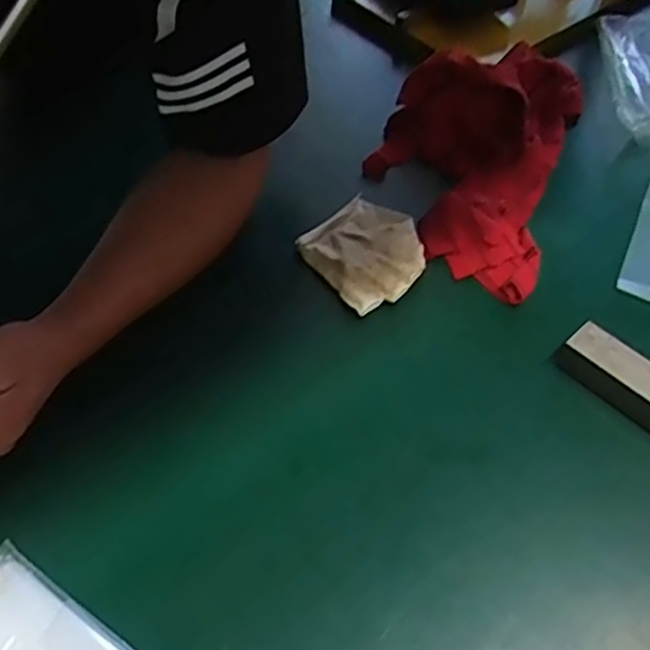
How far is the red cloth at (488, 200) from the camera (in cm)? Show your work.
Opposite edges: (532, 48), (426, 259)
True span ≈ 23.0 cm
Span in pixels = sqrt((532 - 426)^2 + (259 - 48)^2) = 236 px
Focal length ≈ 680 px
Distance from the camera = focal length * true span / span in pixels = 680 * 23.0 / 236 = 66.3 cm
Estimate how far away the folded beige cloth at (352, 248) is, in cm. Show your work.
Opposite edges: (330, 216), (405, 293)
True span ≈ 9.6 cm
Span in pixels = sqrt((405 - 330)^2 + (293 - 216)^2) = 107 px
Distance from the camera = focal length * true span / span in pixels = 680 * 9.6 / 107 = 61.0 cm
